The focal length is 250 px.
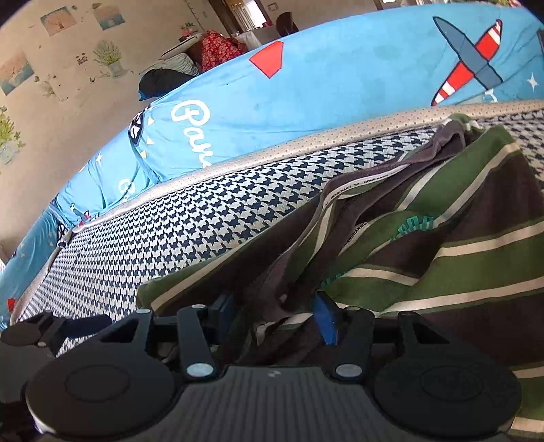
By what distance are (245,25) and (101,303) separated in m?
4.626

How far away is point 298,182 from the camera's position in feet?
0.980

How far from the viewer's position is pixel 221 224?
0.314m

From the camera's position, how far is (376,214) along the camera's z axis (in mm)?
193

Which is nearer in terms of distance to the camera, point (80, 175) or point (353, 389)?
point (353, 389)

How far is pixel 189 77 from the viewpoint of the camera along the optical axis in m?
1.634

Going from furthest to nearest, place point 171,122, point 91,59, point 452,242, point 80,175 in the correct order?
point 91,59 > point 80,175 > point 171,122 > point 452,242

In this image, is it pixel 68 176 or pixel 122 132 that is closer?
pixel 122 132

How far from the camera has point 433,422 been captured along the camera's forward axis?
3.2 centimetres

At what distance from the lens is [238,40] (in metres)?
1.594

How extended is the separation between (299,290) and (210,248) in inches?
6.12

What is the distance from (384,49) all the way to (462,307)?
32.8 cm

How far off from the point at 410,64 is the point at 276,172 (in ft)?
0.817

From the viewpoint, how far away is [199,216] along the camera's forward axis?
0.352 meters

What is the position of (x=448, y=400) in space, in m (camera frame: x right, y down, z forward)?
(0.039, 0.036, 0.037)

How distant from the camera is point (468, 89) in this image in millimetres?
227

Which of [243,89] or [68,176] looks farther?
[68,176]

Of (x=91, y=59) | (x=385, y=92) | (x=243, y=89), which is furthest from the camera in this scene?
(x=91, y=59)

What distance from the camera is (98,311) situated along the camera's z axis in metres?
0.335

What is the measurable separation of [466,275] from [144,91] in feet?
7.265

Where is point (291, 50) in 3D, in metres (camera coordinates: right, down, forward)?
(0.026, -0.269, 0.296)

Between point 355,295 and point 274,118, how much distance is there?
30.5cm

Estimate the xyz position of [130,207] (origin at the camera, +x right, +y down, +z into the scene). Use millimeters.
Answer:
(-350, -69, 547)
